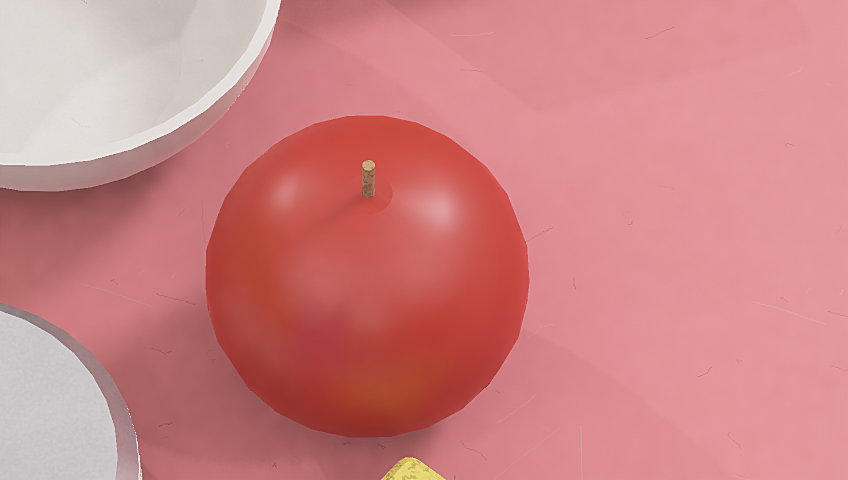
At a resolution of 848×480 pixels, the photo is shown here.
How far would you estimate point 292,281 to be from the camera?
517mm

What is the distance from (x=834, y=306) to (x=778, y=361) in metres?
0.02

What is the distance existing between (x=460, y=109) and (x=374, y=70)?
23 millimetres

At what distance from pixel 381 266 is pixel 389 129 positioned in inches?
1.39

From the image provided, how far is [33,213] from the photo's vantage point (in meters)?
0.59

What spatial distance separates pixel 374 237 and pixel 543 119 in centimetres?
10.5

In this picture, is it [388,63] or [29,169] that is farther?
[388,63]

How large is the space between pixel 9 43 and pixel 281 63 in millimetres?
65

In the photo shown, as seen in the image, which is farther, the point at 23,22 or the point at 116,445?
the point at 23,22

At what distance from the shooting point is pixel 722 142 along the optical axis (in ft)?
2.00

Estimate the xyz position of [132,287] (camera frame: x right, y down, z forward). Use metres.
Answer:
(-0.066, 0.011, 0.583)

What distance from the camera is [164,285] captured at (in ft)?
1.91

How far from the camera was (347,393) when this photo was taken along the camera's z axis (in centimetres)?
52.3

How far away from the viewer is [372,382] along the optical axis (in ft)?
1.71

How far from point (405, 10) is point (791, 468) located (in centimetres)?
15.1

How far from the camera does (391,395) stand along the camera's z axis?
524mm

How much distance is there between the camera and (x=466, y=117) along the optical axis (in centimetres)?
61.1

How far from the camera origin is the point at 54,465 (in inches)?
20.40

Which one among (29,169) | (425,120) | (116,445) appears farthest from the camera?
(425,120)

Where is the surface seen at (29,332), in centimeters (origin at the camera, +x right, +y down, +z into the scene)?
(-8.2, 1.9, 53.5)

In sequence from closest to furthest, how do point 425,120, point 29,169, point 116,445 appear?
1. point 116,445
2. point 29,169
3. point 425,120

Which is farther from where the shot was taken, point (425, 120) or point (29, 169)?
point (425, 120)

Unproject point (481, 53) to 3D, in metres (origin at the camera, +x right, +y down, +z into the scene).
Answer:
(0.014, -0.045, 0.621)
